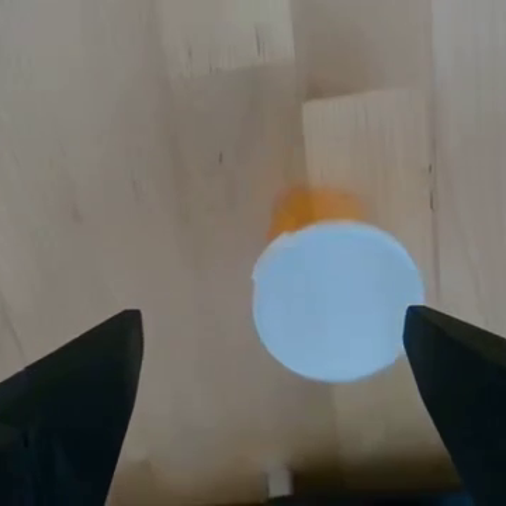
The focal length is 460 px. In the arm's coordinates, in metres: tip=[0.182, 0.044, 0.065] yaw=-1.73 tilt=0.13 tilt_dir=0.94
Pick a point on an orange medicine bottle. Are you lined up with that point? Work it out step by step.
Orange medicine bottle: at (315, 211)
Spot straight below the gripper: (280, 310)
Gap right in the image ≈ 0.011 m
Gap up in the image ≈ 0.011 m
Image right, in the arm's axes = (cos(yaw), sin(yaw)) = (cos(-1.73), sin(-1.73)) = (-0.159, -0.987)
Image up, in the arm's axes = (-sin(yaw), cos(yaw)) = (0.987, -0.159)
Move = gap right × image right + gap up × image up = 0.011 × (-0.159, -0.987) + 0.011 × (0.987, -0.159) = (0.009, -0.013) m
New position = tip + move = (0.182, 0.044) + (0.009, -0.013) = (0.191, 0.031) m
Length of the move = √(0.009² + (-0.013)²) = 0.016 m
Lined up (within 0.02 m)? 0.016 < 0.02, so yes
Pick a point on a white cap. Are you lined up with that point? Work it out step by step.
White cap: at (336, 298)
Spot straight below the gripper: (280, 310)
Gap right in the image ≈ 0.014 m
Gap up in the image ≈ 0.004 m
Image right, in the arm's axes = (cos(yaw), sin(yaw)) = (cos(-1.73), sin(-1.73)) = (-0.159, -0.987)
Image up, in the arm's axes = (-sin(yaw), cos(yaw)) = (0.987, -0.159)
Move = gap right × image right + gap up × image up = 0.014 × (-0.159, -0.987) + 0.004 × (0.987, -0.159) = (0.002, -0.014) m
New position = tip + move = (0.182, 0.044) + (0.002, -0.014) = (0.184, 0.030) m
Length of the move = √(0.002² + (-0.014)²) = 0.014 m
Lined up (within 0.02 m)? 0.014 < 0.02, so yes
